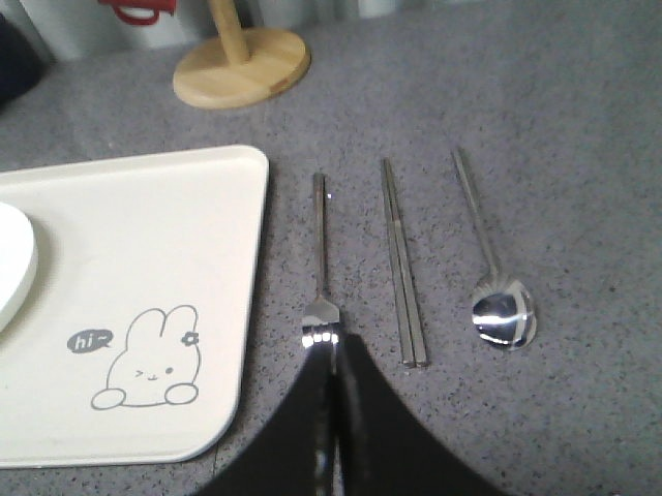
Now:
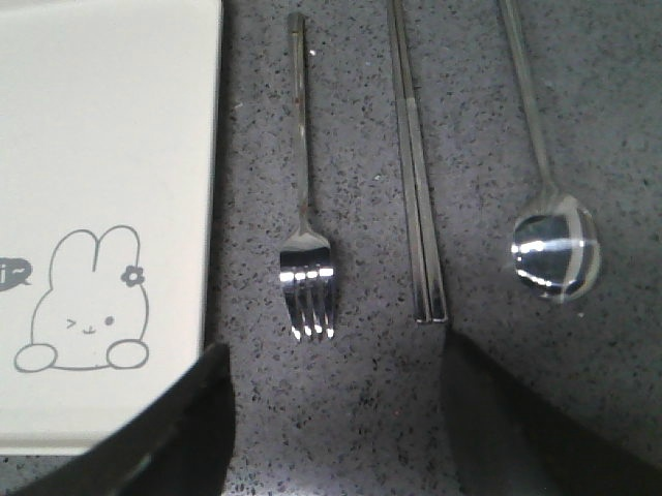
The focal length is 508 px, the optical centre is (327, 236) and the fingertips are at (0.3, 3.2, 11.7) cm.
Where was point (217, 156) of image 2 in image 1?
[259, 259]
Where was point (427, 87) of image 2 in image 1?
[409, 215]
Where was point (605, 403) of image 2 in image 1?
[550, 419]
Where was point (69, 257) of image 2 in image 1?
[143, 327]
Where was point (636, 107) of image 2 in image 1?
[555, 225]
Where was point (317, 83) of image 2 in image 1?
[331, 213]
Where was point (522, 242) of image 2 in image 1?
[479, 309]
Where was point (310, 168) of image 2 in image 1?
[326, 265]
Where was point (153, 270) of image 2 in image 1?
[206, 334]
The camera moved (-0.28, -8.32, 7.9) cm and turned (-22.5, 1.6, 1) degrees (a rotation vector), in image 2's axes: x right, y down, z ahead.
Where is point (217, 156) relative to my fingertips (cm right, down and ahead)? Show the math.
In image 1: (259, 259)
Lens distortion: small
Corrected for the turn = (259, 259) rotated by (22.5, -1.6, -1) degrees = (238, 53)
Shift in y = 53 - 156 = -103 px
Pixels from centre = 53 - 236 = -183 px
Depth = (focal length × move down - pixels from centre × move ahead) / shift = (508 × (-8.32) - (-183) × 7.9) / (-103) = (-4226.56 - (-1445.7)) / (-103) = -2780.86 / (-103) = 27.0 cm
Right of the camera = (x - centre x) × depth / focal length = (217 - 327) × 27.0 / 508 = -5.8 cm
Down from the camera = (y - centre y) × depth / focal length = (156 - 236) × 27.0 / 508 = -4.3 cm
Offset = (right, down, depth) - fingertips = (-5.8, -4.3, 27.0) - (0.3, 3.2, 11.7) = (-6.1, -7.5, 15.3) cm
Is that point where the fingertips would close? no
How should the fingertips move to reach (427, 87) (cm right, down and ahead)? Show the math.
In image 1: (409, 215)
Lens distortion: small
Corrected for the turn = (409, 215) rotated by (22.5, -1.6, -1) degrees = (400, 0)
Shift in y = 0 - 87 = -87 px
Pixels from centre = 0 - 236 = -236 px
Depth = (focal length × move down - pixels from centre × move ahead) / shift = (508 × (-8.32) - (-236) × 7.9) / (-87) = (-4226.56 - (-1864.4)) / (-87) = -2362.16 / (-87) = 27.2 cm
Right of the camera = (x - centre x) × depth / focal length = (427 - 327) × 27.2 / 508 = 5.4 cm
Down from the camera = (y - centre y) × depth / focal length = (87 - 236) × 27.2 / 508 = -8.0 cm
Offset = (right, down, depth) - fingertips = (5.4, -8.0, 27.2) - (0.3, 3.2, 11.7) = (5.1, -11.2, 15.5) cm
Is that point where the fingertips would close? no
